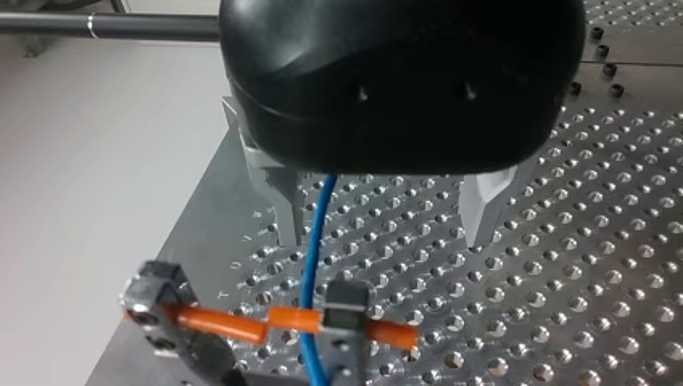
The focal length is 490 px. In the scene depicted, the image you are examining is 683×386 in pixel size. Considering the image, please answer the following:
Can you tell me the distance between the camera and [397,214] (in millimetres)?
301

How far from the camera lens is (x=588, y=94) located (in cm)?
37.5

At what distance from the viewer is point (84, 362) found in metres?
1.02

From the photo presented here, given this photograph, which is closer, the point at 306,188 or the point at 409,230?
the point at 409,230

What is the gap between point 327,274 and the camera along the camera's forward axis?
0.27 metres

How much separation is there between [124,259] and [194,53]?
922mm

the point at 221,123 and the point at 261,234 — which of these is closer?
the point at 261,234

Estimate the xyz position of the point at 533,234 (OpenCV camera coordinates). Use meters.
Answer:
(0.108, 0.015, 0.284)

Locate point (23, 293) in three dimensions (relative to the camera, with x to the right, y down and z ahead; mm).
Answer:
(-754, 199, 1143)

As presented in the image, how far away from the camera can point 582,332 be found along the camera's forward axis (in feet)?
0.78

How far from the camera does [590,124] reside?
0.35 m

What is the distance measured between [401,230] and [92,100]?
5.426 ft

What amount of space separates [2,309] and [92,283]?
204mm

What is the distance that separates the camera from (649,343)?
0.23 m

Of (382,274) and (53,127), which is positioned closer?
(382,274)

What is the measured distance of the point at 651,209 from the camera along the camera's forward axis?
0.29 m

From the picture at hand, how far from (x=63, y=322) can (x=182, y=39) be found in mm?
811
